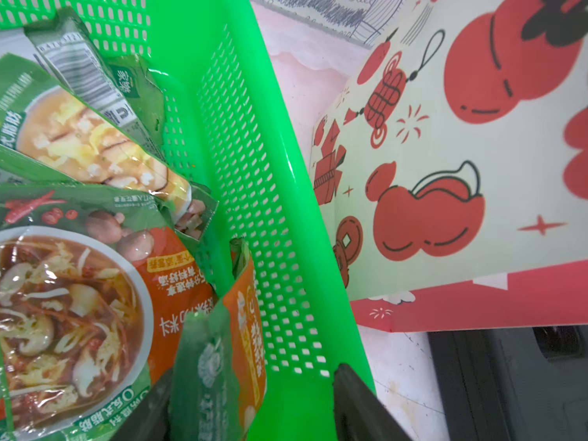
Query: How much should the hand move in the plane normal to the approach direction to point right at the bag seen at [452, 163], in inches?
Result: right by 3.7, up by 2.3
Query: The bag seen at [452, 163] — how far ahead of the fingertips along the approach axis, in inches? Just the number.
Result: 2.6
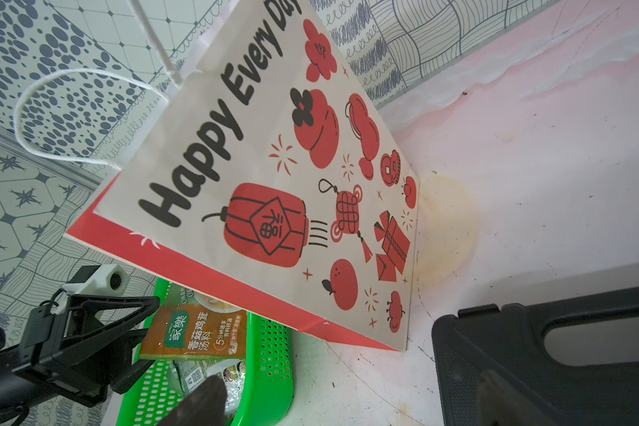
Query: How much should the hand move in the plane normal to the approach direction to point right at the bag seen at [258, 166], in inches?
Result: left by 2.1, up by 2.0
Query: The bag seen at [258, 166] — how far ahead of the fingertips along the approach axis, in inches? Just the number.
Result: 3.6
